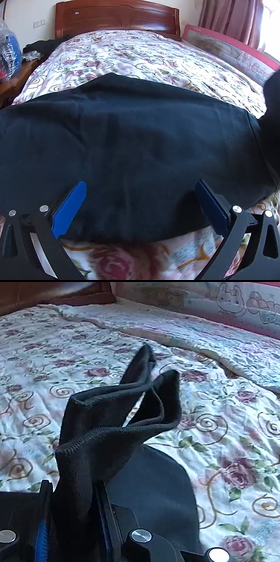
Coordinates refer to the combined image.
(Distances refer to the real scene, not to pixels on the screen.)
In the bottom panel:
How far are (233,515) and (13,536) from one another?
284 millimetres

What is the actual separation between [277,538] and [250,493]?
0.272 feet

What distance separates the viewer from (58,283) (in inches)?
69.38

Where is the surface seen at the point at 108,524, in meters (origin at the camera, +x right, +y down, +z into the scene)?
(-0.010, 0.036, 0.083)

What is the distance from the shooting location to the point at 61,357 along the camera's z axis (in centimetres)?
78.7

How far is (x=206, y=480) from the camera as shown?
341mm

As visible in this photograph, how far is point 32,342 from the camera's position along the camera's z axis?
3.162 ft

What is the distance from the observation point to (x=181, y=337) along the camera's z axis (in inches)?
32.92

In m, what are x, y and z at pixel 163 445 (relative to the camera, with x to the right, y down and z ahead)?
(0.038, 0.036, 0.405)

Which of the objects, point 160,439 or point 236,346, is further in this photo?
point 236,346

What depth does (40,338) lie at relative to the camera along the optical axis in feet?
3.26

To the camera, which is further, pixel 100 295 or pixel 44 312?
pixel 100 295

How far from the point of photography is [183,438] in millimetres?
426

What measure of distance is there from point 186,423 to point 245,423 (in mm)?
113

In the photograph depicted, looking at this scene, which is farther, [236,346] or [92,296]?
[92,296]

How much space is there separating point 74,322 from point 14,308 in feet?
2.48

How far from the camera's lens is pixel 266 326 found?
1178 mm
